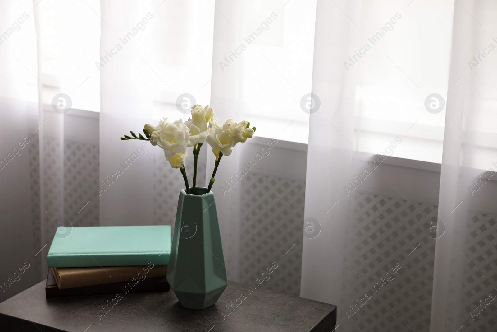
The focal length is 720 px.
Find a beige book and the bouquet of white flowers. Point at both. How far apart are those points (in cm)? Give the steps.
Beige book: at (104, 274), depth ≈ 118.7 cm
Bouquet of white flowers: at (195, 139), depth ≈ 113.0 cm
Offset in the image plane ≈ 27.1 cm
Depth offset = 118.7 - 113.0 = 5.7 cm
Total distance = √(offset in the image plane² + depth offset²) = √(27.1² + 5.7²) = 27.7 cm
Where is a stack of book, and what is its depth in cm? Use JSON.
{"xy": [108, 260], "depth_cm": 119.3}
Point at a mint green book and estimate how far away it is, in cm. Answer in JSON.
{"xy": [110, 246], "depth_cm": 122.5}
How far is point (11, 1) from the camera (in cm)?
173.3
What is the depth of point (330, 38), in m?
1.35
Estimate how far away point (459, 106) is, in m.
1.27
